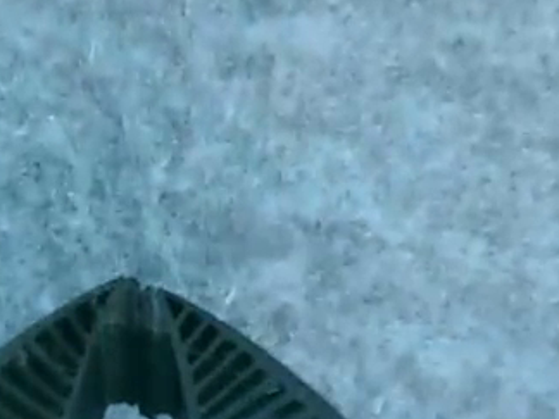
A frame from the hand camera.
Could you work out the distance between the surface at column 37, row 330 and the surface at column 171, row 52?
I get 2.3 in.

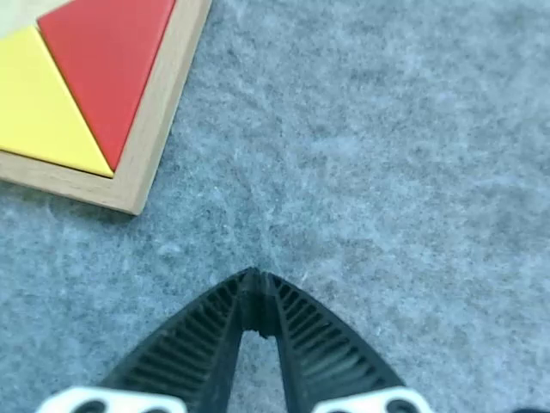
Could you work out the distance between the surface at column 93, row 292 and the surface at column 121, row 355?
I get 0.9 in.

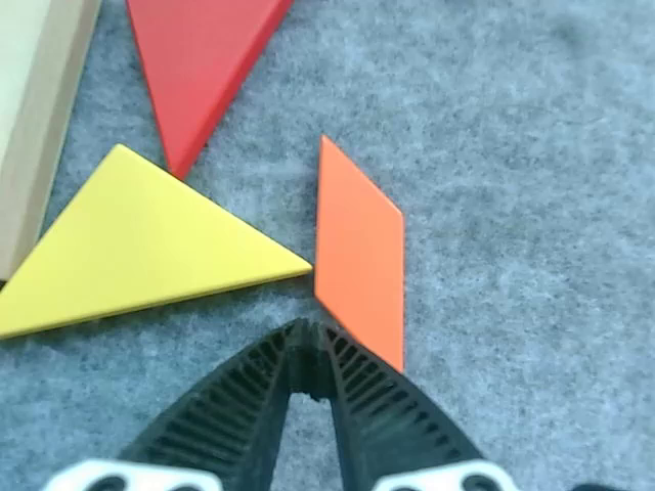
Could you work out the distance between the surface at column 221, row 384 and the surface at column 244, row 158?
I get 2.9 in.

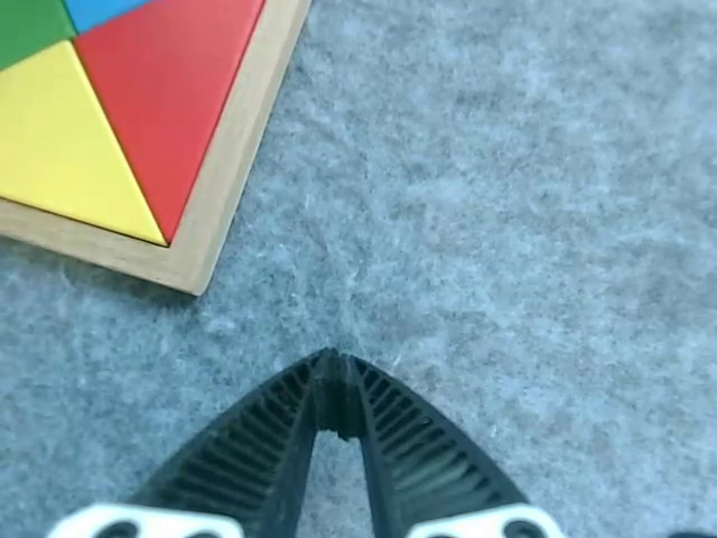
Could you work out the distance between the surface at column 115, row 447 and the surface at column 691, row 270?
I get 6.3 in.

